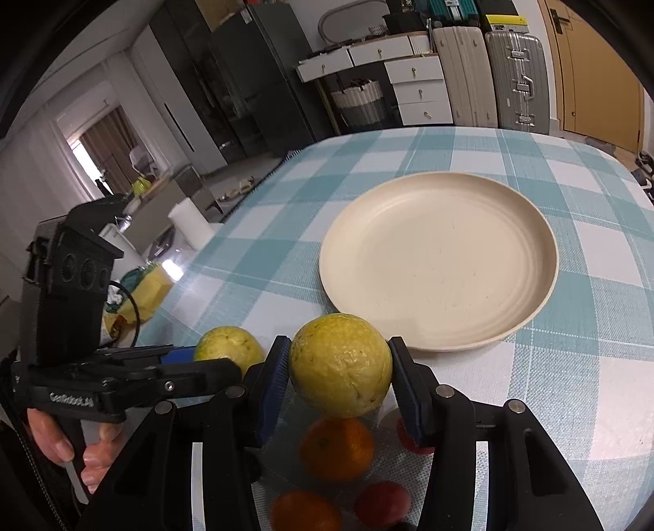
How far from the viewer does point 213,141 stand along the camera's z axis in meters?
2.610

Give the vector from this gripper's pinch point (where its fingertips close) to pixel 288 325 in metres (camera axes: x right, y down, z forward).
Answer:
(-0.045, 0.001, 0.087)

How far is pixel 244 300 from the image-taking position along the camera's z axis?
258 mm

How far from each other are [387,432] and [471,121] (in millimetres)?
1829

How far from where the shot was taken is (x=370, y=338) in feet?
0.338

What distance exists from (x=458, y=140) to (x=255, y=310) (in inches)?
16.12

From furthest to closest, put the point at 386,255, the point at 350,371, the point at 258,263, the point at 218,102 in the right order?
the point at 218,102, the point at 258,263, the point at 386,255, the point at 350,371

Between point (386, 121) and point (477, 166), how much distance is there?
5.802ft

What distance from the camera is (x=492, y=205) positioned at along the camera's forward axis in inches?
8.25

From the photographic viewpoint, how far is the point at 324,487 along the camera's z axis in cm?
11.9

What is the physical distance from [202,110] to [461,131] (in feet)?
10.536

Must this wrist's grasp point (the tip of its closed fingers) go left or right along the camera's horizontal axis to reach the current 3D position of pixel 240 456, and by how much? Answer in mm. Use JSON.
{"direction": "left", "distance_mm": 27}

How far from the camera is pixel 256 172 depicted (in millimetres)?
2317

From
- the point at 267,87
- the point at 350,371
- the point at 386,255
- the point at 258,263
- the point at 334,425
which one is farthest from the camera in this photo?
the point at 267,87

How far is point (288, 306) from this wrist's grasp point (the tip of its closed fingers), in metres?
0.112

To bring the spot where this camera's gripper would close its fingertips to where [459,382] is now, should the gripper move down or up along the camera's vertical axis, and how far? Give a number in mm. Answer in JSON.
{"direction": "down", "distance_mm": 27}

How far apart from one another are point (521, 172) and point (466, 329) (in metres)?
0.253

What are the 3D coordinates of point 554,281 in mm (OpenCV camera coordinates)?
(144, -1, 122)

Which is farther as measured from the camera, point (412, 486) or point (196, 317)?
point (196, 317)

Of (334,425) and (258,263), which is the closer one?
(334,425)

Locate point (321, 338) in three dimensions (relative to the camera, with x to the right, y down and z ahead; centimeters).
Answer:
(-0.7, 2.3, 10.0)

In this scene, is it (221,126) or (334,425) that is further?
(221,126)

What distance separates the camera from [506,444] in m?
0.050

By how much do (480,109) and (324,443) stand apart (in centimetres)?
182.7

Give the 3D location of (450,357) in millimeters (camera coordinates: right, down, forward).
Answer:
(74, 50, 151)

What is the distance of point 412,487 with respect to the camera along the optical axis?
0.105 metres

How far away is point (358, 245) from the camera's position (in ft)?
0.781
